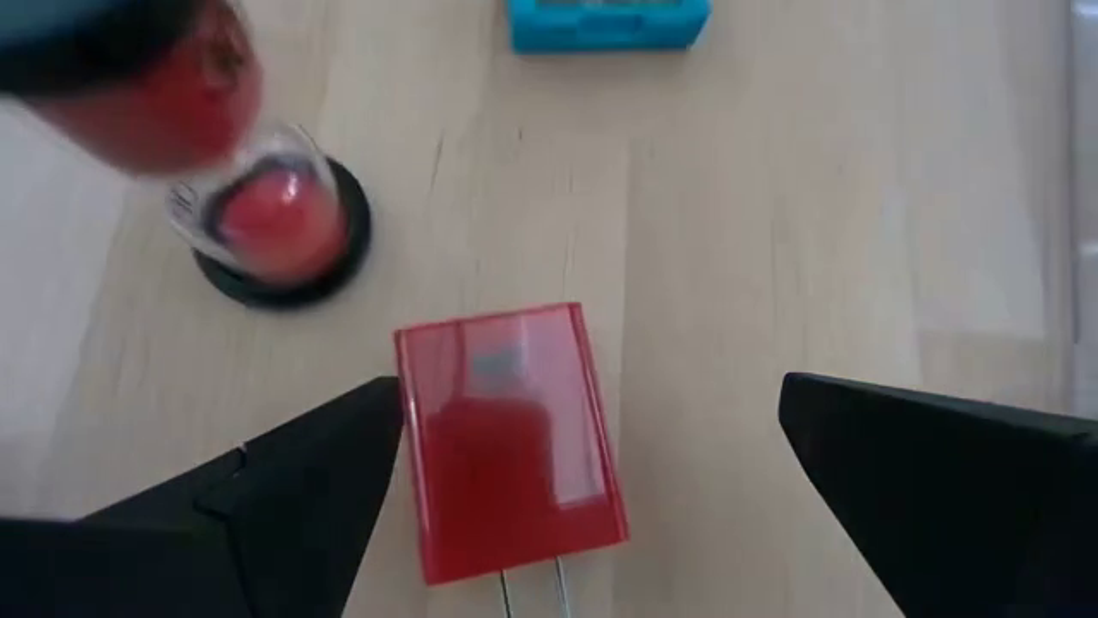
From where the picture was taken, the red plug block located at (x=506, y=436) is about 12.3 cm away.
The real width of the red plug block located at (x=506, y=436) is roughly 4.3 cm.
